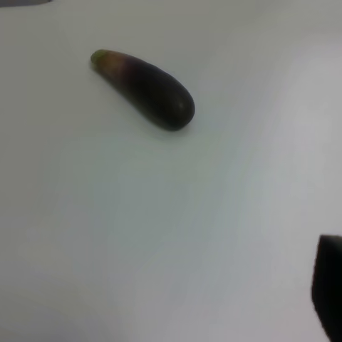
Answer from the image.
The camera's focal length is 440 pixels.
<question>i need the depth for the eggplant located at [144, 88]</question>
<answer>45.1 cm</answer>
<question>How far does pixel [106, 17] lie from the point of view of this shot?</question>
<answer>55.3 cm</answer>
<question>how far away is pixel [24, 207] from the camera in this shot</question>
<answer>40.9 cm</answer>
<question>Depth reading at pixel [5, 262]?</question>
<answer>38.0 cm</answer>
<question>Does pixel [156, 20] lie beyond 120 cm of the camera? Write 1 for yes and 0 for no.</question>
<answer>0</answer>
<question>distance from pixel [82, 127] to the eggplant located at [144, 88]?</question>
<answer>7.7 cm</answer>
